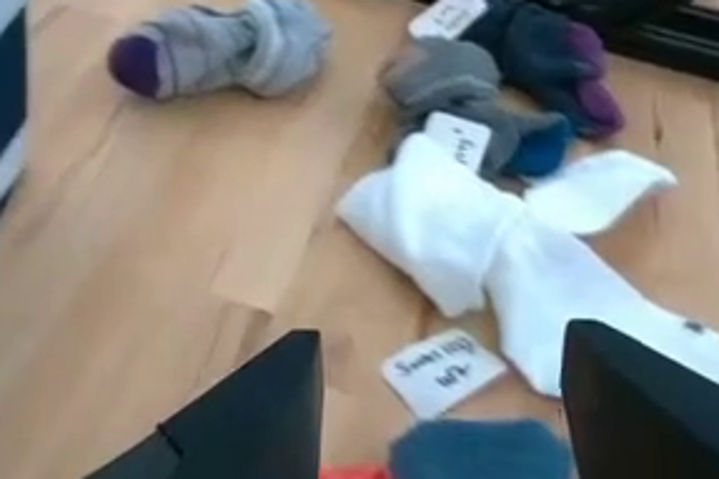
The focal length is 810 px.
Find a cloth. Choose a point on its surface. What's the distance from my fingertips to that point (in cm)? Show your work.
Where the fingertips would meet: pixel (442, 368), depth ≈ 11.0 cm
Cloth: pixel (196, 51), depth ≈ 45.9 cm
Forward = object depth - fingertip depth = 45.9 - 11.0 = 34.9 cm
Right of the fingertips ≈ -10.7 cm
Down from the fingertips ≈ -11.8 cm
Total distance = √(forward² + right² + down²) = √(34.9² + (-10.7)² + (-11.8)²) = 38.4 cm
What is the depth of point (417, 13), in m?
0.590
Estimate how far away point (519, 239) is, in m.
0.384
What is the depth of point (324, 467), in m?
0.324
